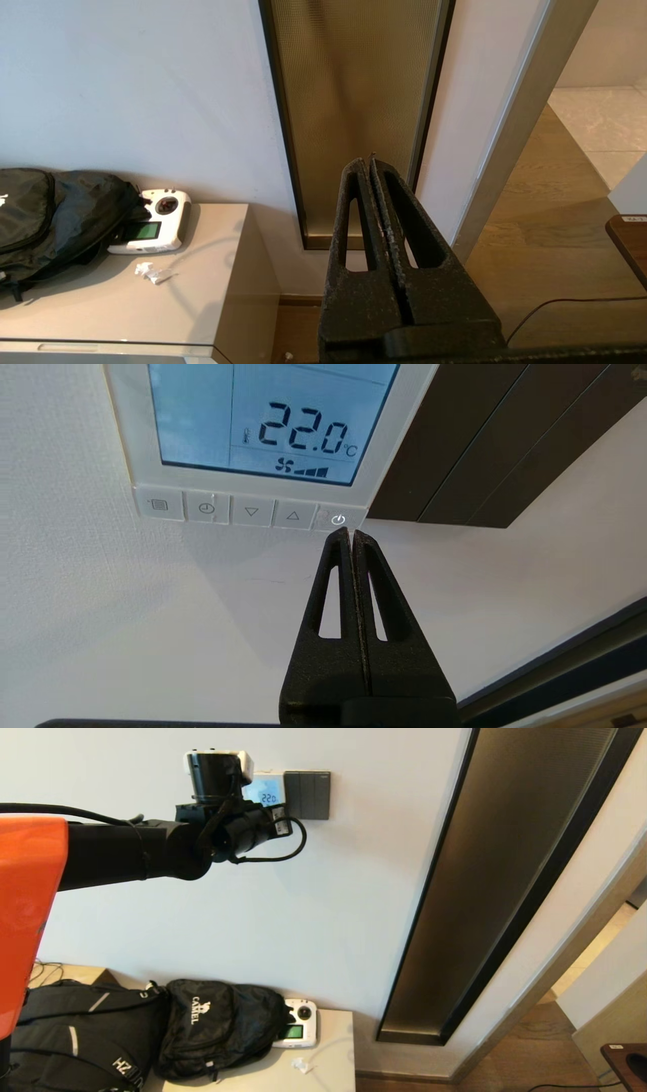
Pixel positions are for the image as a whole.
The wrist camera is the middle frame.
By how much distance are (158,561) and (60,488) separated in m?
0.052

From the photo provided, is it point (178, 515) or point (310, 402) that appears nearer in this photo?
point (310, 402)

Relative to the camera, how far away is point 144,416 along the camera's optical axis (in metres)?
0.090

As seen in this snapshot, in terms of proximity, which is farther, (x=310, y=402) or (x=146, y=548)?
(x=146, y=548)

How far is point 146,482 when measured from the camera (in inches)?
4.24

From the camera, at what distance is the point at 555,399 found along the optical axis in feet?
0.356

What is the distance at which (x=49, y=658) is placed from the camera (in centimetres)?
21.2

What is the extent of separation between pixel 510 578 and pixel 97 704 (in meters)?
0.352

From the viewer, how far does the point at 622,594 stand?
29.7cm

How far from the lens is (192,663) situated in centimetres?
25.4

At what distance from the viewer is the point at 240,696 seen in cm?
33.3

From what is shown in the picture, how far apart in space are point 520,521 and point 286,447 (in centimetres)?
14.4

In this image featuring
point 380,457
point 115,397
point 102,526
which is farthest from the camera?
point 102,526

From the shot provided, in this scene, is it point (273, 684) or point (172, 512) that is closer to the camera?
point (172, 512)

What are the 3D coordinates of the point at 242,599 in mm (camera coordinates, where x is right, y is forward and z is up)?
(-49, 199, -29)

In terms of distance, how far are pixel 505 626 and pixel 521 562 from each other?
0.115 m

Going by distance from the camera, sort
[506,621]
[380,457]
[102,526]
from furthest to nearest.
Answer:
[506,621]
[102,526]
[380,457]

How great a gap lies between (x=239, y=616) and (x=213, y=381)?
0.516 ft

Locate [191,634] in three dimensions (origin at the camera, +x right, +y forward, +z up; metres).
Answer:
(-0.089, 0.221, -0.056)

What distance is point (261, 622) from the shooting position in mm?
225

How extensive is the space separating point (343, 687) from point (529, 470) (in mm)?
120

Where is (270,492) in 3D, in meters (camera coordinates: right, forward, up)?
(-0.019, 0.118, 0.021)

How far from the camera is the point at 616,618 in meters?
0.324
